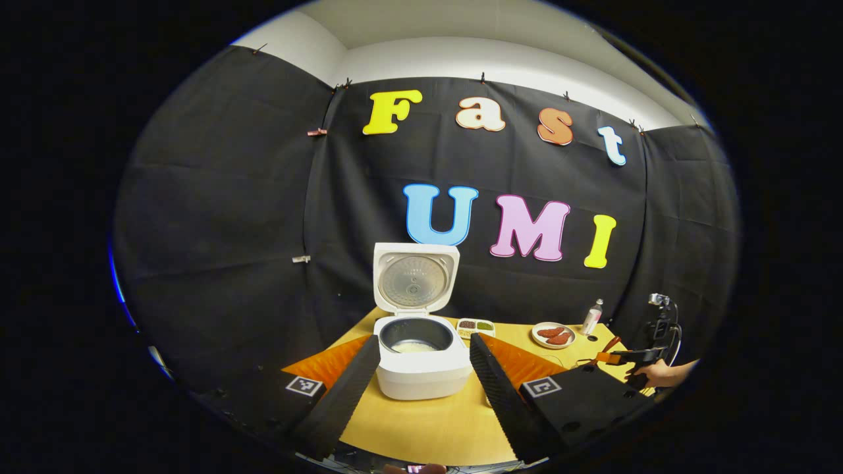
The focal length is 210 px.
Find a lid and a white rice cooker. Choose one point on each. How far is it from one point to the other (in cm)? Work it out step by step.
Lid: at (413, 267), depth ≈ 59.5 cm
White rice cooker: at (425, 369), depth ≈ 35.1 cm
Gap in the image plane ≈ 21.0 cm
Depth gap = 59.5 - 35.1 = 24.4 cm
Straight-line distance = √(gap in the image plane² + depth gap²) = √(21.0² + 24.4²) = 32.2 cm
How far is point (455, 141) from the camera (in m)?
0.87
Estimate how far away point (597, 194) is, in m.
0.75
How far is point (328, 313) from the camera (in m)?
0.98
